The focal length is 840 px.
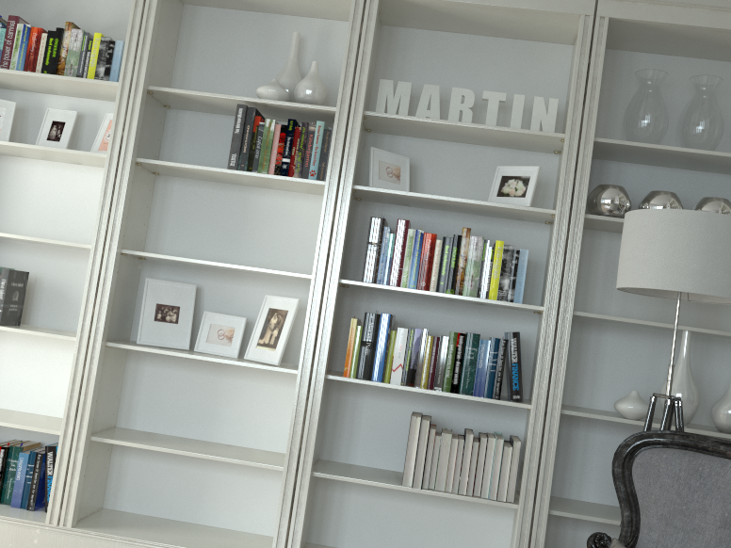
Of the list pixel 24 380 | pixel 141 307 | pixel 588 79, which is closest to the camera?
pixel 588 79

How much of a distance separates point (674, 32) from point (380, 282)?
1647 mm

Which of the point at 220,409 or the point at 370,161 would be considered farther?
the point at 220,409

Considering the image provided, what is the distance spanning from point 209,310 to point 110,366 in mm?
508

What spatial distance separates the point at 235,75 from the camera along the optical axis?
4001 millimetres

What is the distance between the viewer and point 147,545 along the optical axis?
350 cm

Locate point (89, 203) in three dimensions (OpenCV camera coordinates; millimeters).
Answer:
(-1331, -338, 4026)

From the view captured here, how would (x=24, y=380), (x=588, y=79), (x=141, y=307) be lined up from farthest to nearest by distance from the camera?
(x=24, y=380) → (x=141, y=307) → (x=588, y=79)

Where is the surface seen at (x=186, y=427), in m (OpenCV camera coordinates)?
(-0.83, 0.71, 3.91)

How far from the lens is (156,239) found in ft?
13.1

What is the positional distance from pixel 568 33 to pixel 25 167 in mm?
2648

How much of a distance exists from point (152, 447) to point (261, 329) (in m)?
0.68

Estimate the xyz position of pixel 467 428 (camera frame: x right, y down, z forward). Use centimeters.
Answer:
(44, 67, 364)

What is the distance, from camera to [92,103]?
406cm

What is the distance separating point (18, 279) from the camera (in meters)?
3.82

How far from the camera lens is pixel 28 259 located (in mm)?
4037

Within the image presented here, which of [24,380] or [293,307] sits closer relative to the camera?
[293,307]

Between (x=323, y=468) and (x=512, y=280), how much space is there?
1.15 m

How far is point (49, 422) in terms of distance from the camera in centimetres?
381

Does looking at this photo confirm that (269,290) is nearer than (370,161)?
No

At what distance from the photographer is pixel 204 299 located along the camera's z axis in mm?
3942

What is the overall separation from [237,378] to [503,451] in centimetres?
127

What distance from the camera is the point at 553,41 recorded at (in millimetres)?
3848
